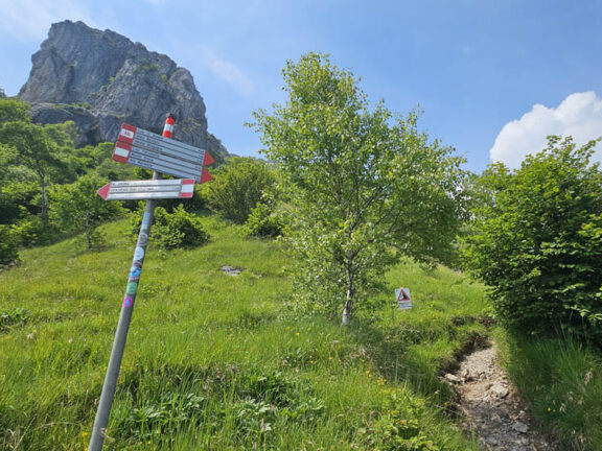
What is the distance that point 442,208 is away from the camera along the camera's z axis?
5.83 m

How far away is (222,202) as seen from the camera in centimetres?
2532

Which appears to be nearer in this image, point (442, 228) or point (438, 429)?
point (438, 429)

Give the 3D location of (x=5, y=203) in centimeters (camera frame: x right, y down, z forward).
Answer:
(-2536, -199, 2674)

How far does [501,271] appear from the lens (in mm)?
6463

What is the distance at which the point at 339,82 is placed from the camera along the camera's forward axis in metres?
6.87

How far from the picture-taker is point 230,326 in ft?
21.8

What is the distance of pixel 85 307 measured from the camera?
27.2 feet

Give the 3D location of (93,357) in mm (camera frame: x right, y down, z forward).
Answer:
(-3031, 1973, 4396)

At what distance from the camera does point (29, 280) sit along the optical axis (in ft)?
36.8

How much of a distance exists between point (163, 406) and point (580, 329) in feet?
26.1

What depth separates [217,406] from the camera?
3.40 meters

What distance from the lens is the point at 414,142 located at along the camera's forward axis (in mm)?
5982

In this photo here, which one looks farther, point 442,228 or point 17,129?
point 17,129

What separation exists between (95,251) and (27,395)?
57.3 feet

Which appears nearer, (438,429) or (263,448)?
(263,448)

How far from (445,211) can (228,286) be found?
846 centimetres

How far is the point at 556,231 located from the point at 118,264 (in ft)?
56.6

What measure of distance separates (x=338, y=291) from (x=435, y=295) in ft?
23.8

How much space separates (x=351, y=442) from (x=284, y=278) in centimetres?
986

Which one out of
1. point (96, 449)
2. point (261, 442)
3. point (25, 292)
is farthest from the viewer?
point (25, 292)

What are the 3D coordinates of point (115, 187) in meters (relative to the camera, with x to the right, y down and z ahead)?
(-1.87, -0.40, 3.01)

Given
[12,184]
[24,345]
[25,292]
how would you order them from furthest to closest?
[12,184] → [25,292] → [24,345]
